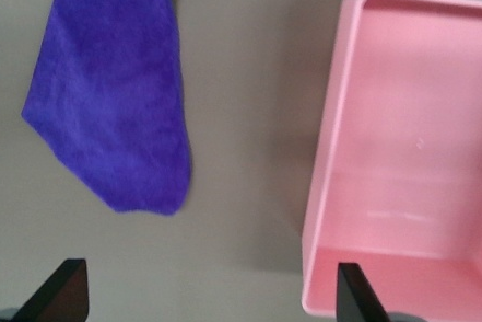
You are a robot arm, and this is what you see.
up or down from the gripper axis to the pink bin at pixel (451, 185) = down
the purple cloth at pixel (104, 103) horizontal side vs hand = left
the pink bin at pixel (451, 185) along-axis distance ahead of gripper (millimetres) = 311
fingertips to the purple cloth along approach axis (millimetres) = 293
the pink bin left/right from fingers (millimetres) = right 252
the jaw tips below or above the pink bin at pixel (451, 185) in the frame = below
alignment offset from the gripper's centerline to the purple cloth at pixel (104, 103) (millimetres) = left 135, up 39
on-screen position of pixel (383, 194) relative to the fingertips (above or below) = above
